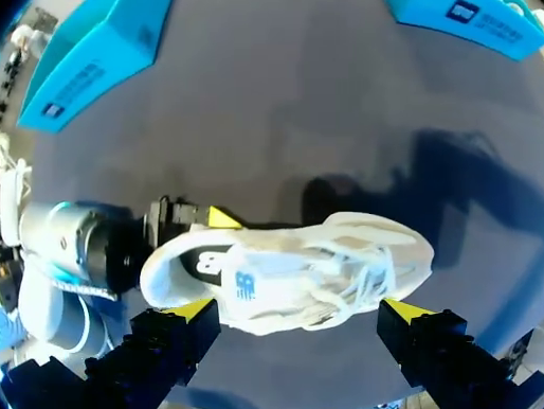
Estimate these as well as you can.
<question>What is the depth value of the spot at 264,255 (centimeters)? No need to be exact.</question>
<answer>16 cm, roughly.</answer>
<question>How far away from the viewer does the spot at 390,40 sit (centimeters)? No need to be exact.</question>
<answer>23 cm from the camera.</answer>
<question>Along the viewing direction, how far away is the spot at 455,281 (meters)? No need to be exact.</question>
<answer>0.22 m from the camera.</answer>
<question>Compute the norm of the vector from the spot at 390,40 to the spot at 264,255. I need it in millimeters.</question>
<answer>Roughly 343 mm.</answer>
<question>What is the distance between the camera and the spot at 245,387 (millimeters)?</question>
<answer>The spot at 245,387 sits about 266 mm away.</answer>
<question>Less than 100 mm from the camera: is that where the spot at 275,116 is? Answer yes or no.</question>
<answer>No</answer>
